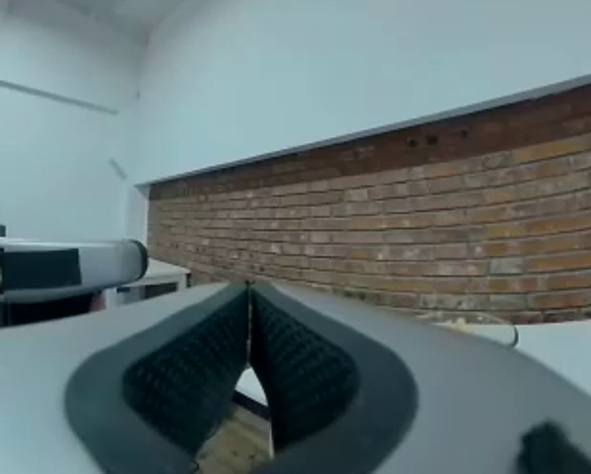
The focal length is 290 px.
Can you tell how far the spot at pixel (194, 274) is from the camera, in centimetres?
204.9 centimetres, roughly.
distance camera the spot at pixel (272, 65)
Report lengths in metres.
It's 1.315 metres away.
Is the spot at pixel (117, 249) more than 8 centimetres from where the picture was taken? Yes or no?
Yes.
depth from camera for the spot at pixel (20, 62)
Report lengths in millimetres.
Roughly 1516 millimetres from the viewpoint.
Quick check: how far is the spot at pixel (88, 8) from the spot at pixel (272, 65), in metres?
2.475 metres or so.
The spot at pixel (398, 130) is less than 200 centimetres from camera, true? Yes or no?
Yes.
